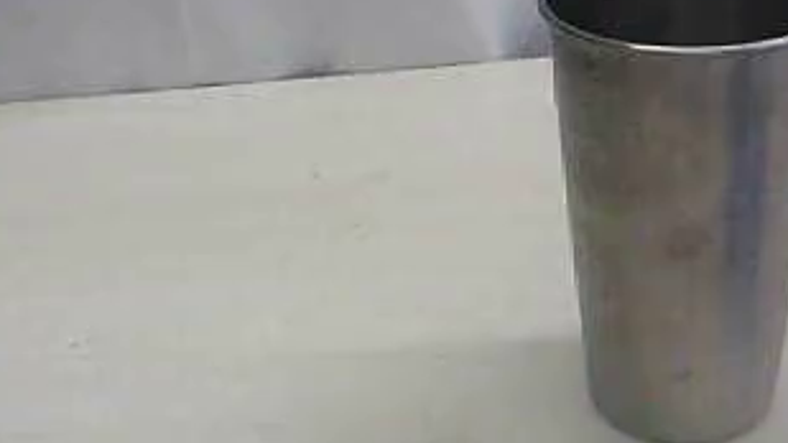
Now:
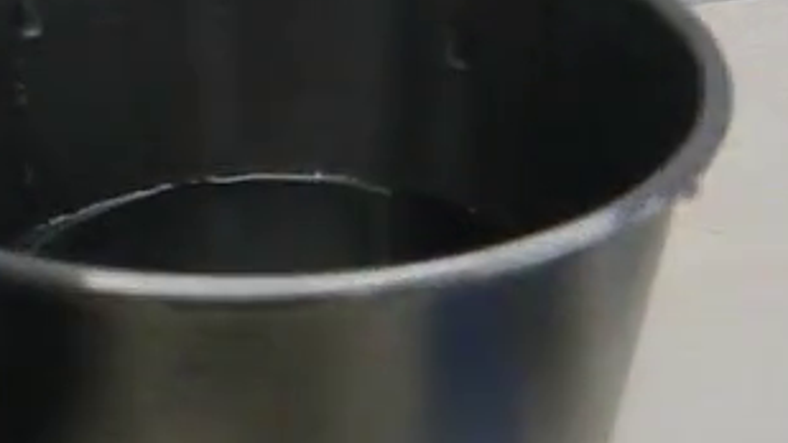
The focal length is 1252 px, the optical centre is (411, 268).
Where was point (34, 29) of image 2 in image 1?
out of view
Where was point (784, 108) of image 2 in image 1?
out of view
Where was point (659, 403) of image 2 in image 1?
out of view
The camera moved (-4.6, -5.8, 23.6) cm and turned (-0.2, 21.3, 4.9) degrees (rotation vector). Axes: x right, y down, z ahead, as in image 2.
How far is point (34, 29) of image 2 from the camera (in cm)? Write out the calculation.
Match in image 1: out of view, so can't triangulate
Estimated depth ≈ 14.8 cm
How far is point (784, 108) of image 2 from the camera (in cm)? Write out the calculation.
Match in image 1: out of view, so can't triangulate
Estimated depth ≈ 43.4 cm
